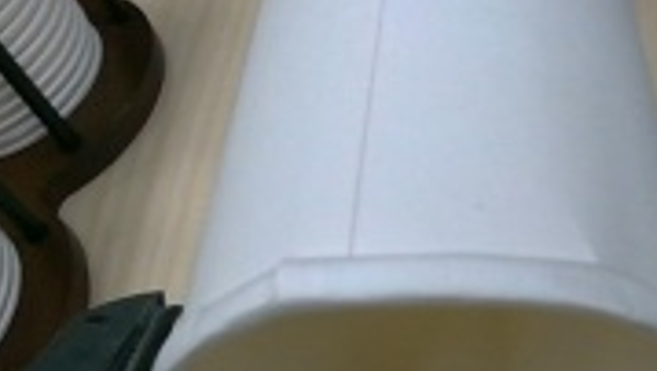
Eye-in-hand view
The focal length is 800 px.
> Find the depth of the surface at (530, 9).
That's 0.079 meters.
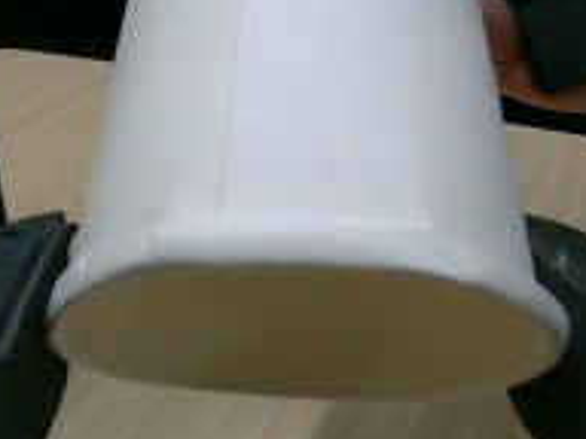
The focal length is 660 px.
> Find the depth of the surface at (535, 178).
That's 0.314 meters.
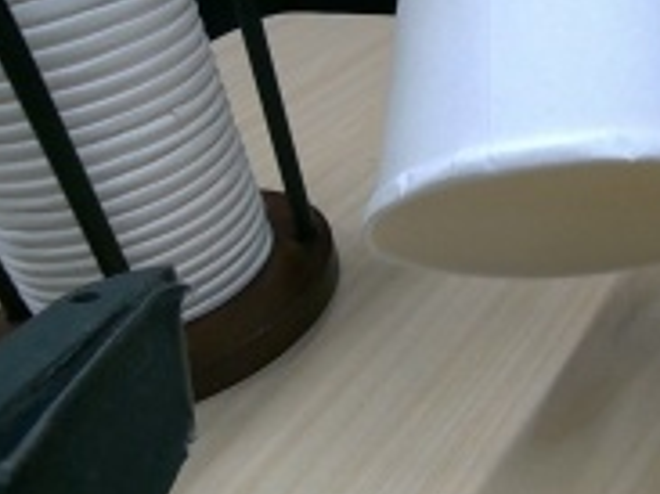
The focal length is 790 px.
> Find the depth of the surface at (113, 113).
That's 0.206 meters.
